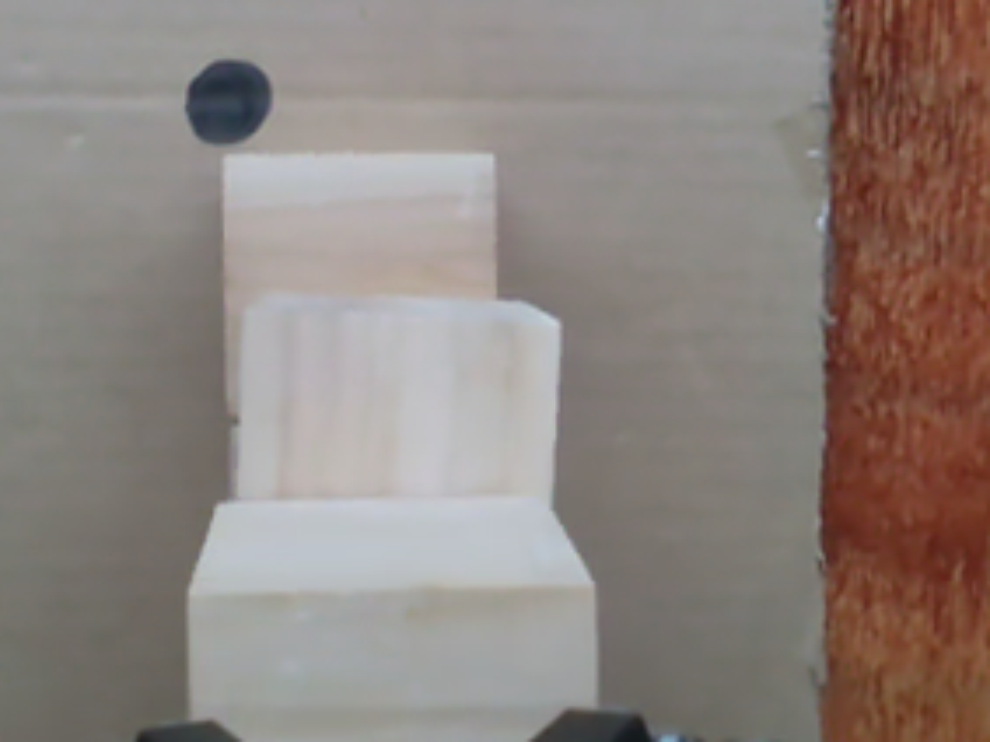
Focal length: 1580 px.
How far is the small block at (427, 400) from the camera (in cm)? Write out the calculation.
Actual size ≈ 5.8 cm
Endpoints: (244, 396), (559, 404)
Size in the image = √((559 − 244)² + (404 − 396)²) = 315 px
Distance from the camera = focal length × actual size ÷ size in the image = 1580 × 5.8 ÷ 315 = 29.1 cm
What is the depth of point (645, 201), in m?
0.41
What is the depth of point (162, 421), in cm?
40.7
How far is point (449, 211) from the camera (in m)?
0.35
